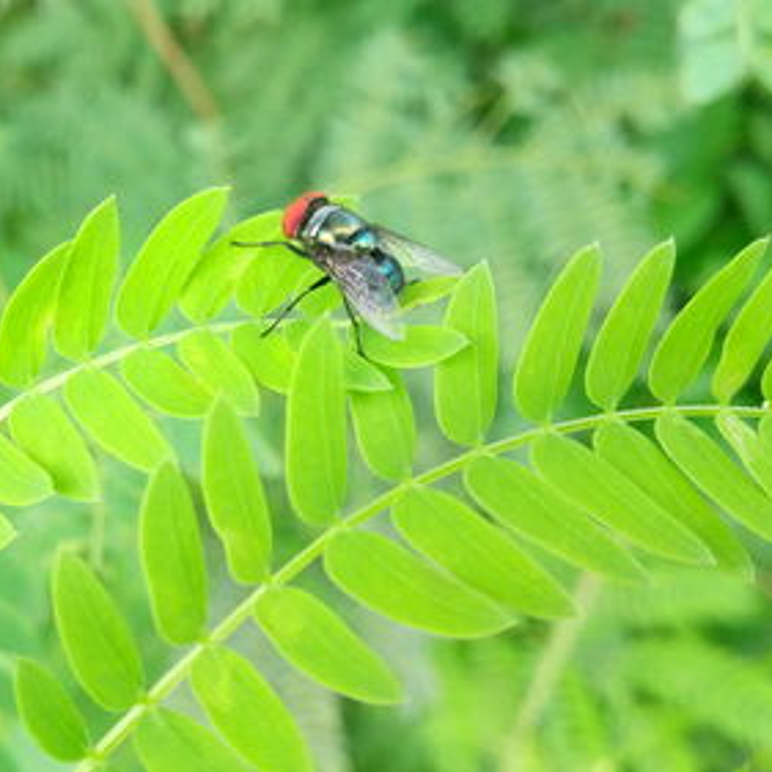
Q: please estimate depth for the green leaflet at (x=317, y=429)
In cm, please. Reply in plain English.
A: It's 10 centimeters away.
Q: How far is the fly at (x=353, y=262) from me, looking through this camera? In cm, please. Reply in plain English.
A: I'd say 11 centimeters.
